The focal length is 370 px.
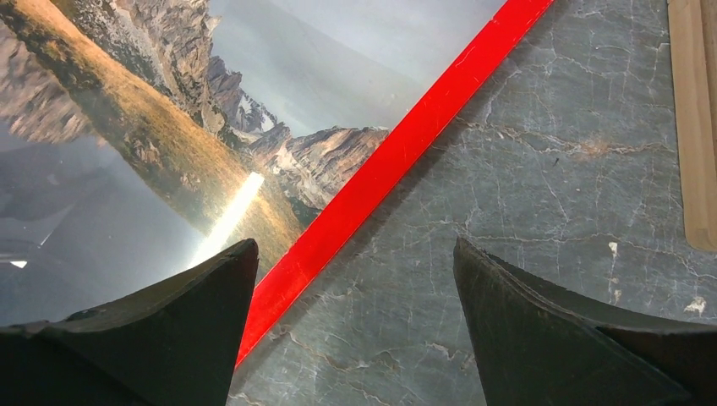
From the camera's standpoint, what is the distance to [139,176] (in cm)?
22.8

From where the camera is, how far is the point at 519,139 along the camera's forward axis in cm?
21.0

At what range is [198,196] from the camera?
8.70 inches

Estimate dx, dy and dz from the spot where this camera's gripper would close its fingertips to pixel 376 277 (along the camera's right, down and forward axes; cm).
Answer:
(1.2, 2.4, 5.5)

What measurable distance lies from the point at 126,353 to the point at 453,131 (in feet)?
0.630

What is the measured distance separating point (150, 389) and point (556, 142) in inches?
8.63

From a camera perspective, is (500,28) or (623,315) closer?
(623,315)

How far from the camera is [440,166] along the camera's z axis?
21.2cm

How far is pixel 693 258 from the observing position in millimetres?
192

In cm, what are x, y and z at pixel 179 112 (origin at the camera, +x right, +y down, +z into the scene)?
(-11.2, -5.9, 23.1)

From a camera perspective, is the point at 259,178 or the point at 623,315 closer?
the point at 623,315

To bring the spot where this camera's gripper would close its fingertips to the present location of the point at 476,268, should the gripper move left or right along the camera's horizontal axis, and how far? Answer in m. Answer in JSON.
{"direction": "right", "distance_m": 0.041}

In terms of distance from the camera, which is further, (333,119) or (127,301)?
(333,119)

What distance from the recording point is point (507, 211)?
204 mm

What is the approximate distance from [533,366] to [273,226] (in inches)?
6.28

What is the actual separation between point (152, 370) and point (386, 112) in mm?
169

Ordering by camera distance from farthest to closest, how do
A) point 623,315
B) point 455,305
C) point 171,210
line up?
point 171,210
point 455,305
point 623,315

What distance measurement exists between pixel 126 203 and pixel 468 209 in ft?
0.682

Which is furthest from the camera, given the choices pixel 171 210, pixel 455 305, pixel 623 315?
pixel 171 210

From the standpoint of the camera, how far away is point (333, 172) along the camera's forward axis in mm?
206

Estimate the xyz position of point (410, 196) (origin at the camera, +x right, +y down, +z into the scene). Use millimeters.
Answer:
(31, -5, 211)

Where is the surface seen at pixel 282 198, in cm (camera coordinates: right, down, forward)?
(-4.3, -0.4, 21.2)

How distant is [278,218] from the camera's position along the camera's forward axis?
0.213 m

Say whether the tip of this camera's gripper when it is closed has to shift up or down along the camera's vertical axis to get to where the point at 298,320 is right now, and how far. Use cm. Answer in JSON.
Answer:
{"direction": "down", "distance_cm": 4.8}

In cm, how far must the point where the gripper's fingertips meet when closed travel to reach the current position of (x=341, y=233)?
4.9

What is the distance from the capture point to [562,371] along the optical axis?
7.1 cm

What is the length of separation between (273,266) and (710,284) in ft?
0.762
